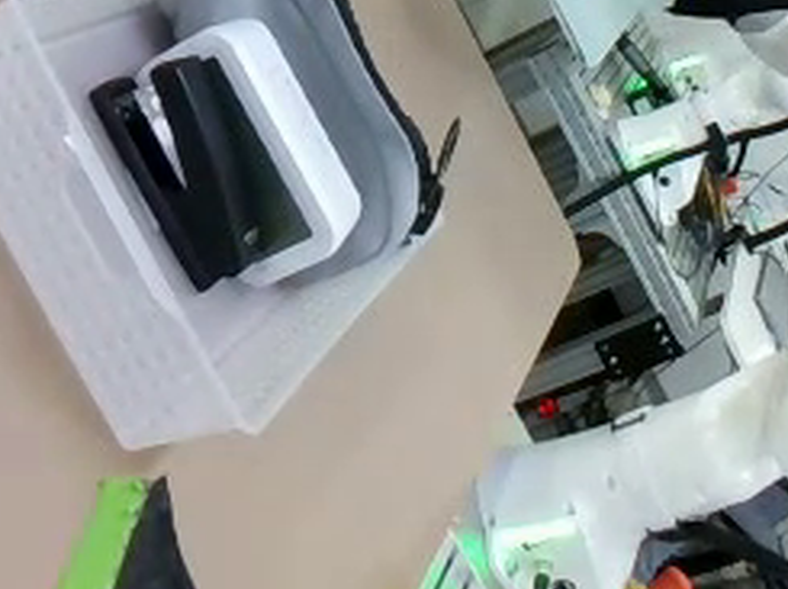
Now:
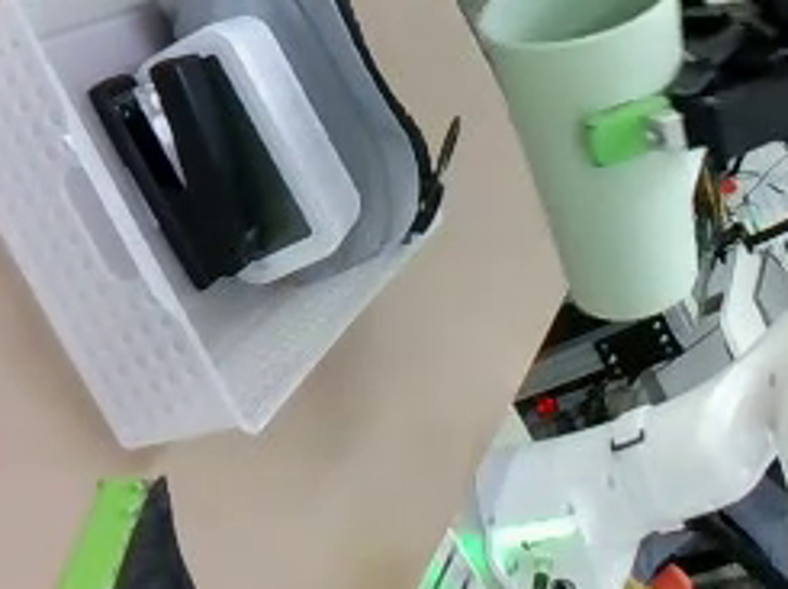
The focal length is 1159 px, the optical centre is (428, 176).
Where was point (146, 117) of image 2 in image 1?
[146, 119]
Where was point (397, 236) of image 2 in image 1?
[397, 238]
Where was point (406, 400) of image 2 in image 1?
[407, 401]
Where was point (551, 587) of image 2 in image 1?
[552, 588]
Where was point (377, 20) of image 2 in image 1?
[377, 22]
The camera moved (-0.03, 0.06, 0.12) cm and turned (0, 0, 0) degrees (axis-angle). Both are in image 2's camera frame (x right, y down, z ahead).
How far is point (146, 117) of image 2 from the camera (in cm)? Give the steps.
Same point in image 1: (146, 119)
Lens distortion: small
Corrected for the turn = (146, 119) rotated by (0, 0, 0) degrees = (146, 119)
Disparity in y = 119 - 117 = 2 px, too small to triangulate
Depth by eye ≈ 56.5 cm
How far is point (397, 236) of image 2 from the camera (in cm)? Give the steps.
Same point in image 1: (397, 238)
Lens distortion: small
Corrected for the turn = (397, 238) rotated by (0, 0, 0) degrees = (397, 238)
Disparity in y = 238 - 236 = 2 px, too small to triangulate
Depth by eye ≈ 65.0 cm
